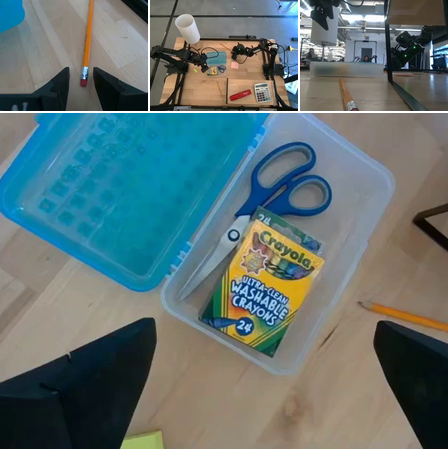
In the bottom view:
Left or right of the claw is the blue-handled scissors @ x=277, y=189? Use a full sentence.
Relative to the end effector, the blue-handled scissors @ x=277, y=189 falls on the right.
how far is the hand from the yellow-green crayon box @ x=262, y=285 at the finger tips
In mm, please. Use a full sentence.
The Euclidean distance from the gripper fingertips to the yellow-green crayon box @ x=262, y=285 is 148 mm.
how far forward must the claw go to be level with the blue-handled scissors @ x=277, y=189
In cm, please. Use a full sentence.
Moving straight along its axis, the tool tip reaches the level of the blue-handled scissors @ x=277, y=189 after 20.7 cm.
